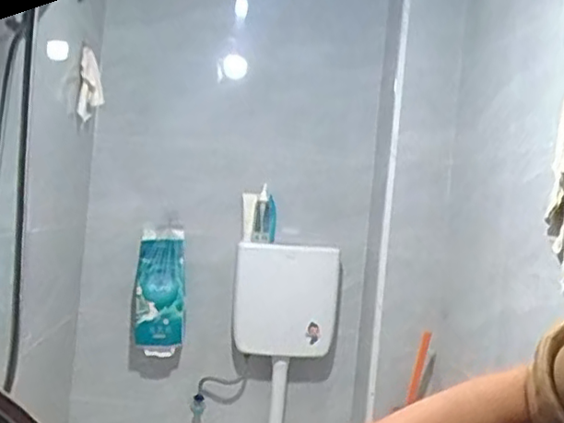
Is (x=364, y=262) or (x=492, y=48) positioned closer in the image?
(x=492, y=48)

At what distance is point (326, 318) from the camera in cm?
225.7

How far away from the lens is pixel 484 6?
1.903 m

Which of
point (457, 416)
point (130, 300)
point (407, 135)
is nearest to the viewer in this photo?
point (457, 416)

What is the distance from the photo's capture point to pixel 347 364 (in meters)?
2.308

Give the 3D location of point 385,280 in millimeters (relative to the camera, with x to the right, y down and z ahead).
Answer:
(333, 223, 2069)

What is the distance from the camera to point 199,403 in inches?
86.32

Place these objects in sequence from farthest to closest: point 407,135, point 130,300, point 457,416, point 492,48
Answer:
point 130,300 > point 407,135 > point 492,48 > point 457,416

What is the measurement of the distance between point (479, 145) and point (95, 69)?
3.984 ft

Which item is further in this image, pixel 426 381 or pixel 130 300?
pixel 130 300

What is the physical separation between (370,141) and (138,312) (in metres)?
1.044

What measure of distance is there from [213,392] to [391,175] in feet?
3.124

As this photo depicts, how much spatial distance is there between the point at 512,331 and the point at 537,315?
14.5 cm

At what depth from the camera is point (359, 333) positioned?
2.312 metres

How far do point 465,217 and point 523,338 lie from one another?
497mm

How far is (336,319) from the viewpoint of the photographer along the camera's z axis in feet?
7.503

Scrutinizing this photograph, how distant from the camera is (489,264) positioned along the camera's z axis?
1898 mm

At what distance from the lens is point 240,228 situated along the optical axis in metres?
2.246

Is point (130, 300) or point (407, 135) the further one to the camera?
point (130, 300)

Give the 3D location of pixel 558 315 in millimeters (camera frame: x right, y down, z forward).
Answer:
(604, 228, 1425)

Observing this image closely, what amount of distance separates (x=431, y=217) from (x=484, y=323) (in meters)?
0.368

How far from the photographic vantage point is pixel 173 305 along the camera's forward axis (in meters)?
2.149

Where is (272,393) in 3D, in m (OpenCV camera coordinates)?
(-0.034, 0.631, 2.208)
